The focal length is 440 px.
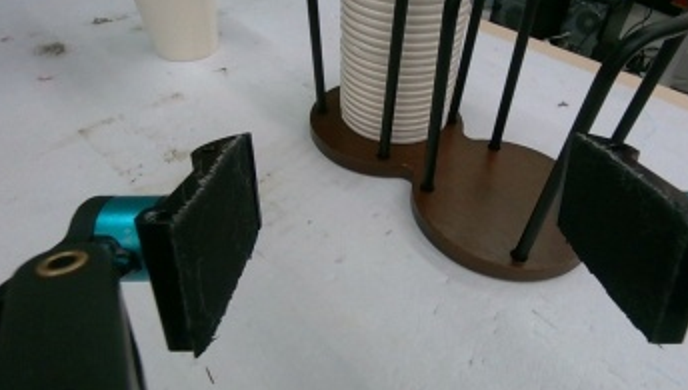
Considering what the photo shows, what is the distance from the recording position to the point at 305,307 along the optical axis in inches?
8.17

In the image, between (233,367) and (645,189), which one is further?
(233,367)

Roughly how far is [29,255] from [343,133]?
183mm

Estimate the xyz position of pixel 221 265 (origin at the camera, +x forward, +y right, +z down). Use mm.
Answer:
(89, -24, 14)

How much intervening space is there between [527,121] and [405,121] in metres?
0.116

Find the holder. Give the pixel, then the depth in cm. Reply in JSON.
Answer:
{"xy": [491, 207], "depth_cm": 24.0}

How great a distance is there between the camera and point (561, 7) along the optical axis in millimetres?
1482

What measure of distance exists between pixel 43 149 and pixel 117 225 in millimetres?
264

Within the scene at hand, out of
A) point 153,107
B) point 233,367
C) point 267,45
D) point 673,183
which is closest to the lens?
point 233,367

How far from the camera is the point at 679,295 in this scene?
0.071m

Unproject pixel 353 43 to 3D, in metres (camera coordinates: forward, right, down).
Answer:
(0.249, 0.006, -0.088)

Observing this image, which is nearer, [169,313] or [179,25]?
[169,313]

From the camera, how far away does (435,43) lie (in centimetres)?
23.4

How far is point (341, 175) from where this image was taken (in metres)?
0.275

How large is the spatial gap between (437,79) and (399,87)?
0.169 ft

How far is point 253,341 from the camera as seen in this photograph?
0.641ft

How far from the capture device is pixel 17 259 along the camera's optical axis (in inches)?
9.01

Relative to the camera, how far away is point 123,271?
0.079 meters
